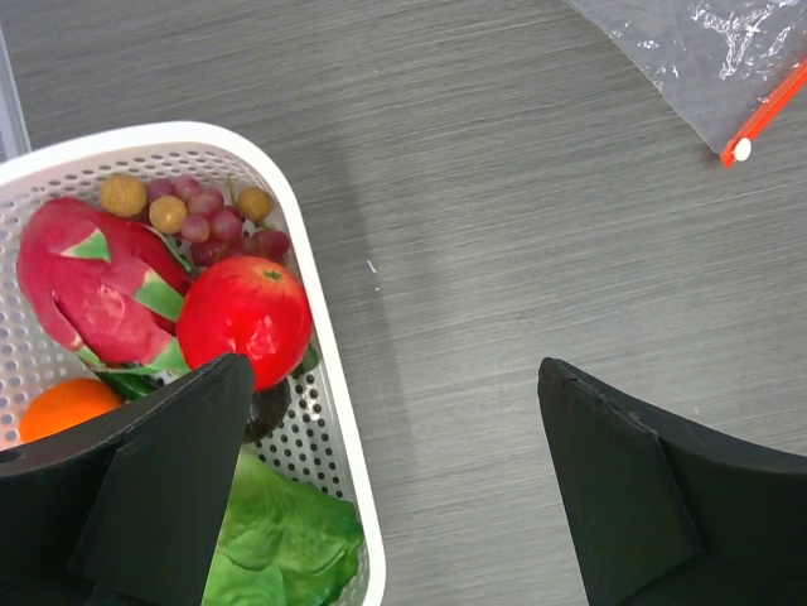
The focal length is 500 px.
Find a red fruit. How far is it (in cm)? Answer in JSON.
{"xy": [246, 316], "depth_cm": 27.6}
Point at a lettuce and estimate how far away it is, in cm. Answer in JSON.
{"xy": [278, 543], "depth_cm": 29.4}
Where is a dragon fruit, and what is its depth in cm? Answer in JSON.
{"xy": [95, 284], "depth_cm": 29.2}
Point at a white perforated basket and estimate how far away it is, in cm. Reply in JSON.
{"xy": [318, 297], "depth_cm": 29.3}
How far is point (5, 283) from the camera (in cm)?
34.0
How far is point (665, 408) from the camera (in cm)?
38.2
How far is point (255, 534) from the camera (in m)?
0.29
